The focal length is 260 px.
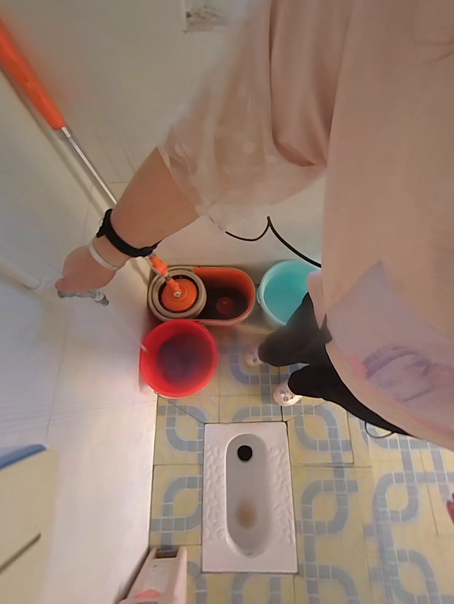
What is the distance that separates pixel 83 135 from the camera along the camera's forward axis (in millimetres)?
579

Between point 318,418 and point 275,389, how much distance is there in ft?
0.871

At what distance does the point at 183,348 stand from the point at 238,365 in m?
0.308

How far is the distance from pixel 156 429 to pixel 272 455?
1.912 ft

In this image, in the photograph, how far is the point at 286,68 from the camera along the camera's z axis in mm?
157

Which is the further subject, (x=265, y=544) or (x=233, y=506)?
(x=233, y=506)

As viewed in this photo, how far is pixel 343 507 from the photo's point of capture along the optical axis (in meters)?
1.191

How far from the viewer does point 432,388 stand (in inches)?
7.74

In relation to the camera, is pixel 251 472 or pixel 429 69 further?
pixel 251 472

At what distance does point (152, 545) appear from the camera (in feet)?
3.686

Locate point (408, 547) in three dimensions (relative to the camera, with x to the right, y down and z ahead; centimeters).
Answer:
(86.0, 117.2, 119.0)

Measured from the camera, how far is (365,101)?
14.4cm

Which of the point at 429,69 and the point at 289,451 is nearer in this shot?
the point at 429,69

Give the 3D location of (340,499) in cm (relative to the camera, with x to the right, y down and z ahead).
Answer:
(54.1, 94.7, 120.3)

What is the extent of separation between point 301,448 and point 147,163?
1.372 metres

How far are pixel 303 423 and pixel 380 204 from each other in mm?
1343

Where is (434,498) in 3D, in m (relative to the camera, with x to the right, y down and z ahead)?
(1.050, 1.004, 1.274)

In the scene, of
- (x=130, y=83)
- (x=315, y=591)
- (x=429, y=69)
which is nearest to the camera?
(x=429, y=69)

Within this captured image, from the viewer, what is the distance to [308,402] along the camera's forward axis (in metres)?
1.318

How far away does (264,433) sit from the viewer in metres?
1.271

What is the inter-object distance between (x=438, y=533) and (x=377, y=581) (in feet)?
1.339

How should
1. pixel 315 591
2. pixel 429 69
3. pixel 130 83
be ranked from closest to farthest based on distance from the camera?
pixel 429 69
pixel 130 83
pixel 315 591

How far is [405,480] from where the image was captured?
51.39 inches
